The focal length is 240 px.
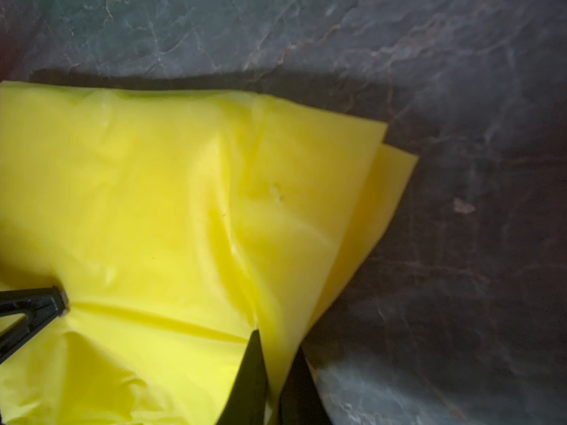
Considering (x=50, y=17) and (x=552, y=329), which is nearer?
(x=552, y=329)

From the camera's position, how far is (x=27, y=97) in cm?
13.0

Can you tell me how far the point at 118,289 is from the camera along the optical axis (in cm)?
12.3

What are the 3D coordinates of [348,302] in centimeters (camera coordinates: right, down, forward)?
(2.6, 3.5, 9.9)

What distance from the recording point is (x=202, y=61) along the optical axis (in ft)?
0.338

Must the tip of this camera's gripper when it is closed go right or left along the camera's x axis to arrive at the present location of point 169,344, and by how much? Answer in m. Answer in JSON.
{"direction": "left", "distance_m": 0.052}

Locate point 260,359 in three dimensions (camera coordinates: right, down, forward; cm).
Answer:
(-0.8, 4.4, 7.7)

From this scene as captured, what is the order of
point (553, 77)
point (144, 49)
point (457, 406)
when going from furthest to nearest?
1. point (144, 49)
2. point (457, 406)
3. point (553, 77)

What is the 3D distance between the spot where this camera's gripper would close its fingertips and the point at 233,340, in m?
0.021

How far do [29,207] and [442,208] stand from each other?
0.713 ft

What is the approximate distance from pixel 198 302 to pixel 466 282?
10.4 centimetres

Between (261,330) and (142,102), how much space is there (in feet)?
0.352

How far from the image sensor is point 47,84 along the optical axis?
0.474 ft

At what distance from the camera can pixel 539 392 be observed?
0.268ft

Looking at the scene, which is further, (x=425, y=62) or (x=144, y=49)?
(x=144, y=49)

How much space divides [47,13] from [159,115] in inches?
4.59

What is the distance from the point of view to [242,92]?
0.097m

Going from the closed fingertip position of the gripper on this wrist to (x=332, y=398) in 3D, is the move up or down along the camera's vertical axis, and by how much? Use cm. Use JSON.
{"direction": "down", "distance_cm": 3.0}

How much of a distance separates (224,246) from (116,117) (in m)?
0.081

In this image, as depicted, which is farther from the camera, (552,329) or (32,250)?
(32,250)

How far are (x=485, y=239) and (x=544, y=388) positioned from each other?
0.049 m

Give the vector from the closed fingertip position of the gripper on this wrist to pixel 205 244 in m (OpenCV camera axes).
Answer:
(-0.030, -0.037, 0.006)

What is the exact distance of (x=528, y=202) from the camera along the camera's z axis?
7.4 cm

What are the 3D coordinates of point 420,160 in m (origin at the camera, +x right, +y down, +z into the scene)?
(0.045, -0.016, 0.082)

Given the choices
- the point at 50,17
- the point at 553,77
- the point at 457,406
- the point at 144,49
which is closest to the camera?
the point at 553,77

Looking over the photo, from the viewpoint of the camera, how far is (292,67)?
0.091 m

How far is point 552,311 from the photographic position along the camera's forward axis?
0.252ft
